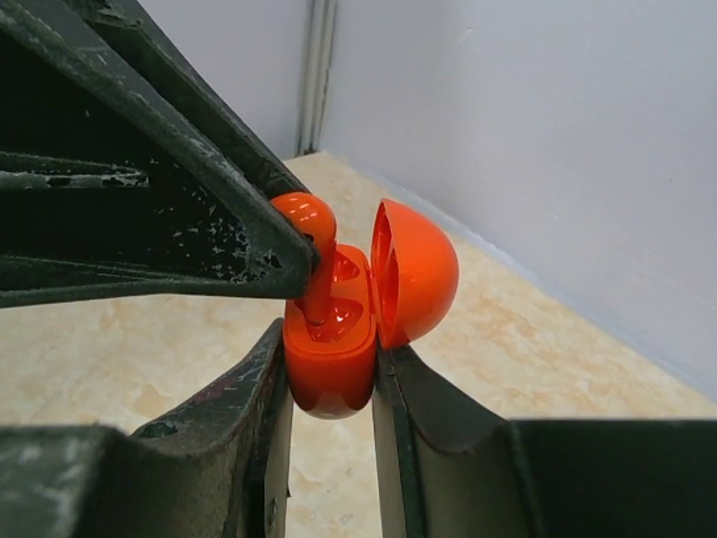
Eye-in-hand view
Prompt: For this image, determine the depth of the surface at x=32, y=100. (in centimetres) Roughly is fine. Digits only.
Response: 8

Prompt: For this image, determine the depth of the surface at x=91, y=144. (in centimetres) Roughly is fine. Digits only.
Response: 8

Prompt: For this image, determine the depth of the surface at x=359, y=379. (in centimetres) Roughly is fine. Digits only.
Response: 11

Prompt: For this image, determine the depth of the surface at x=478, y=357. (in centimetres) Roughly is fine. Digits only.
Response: 54

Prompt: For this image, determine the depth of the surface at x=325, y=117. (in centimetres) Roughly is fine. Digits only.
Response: 90

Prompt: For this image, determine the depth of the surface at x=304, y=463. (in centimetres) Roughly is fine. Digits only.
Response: 42

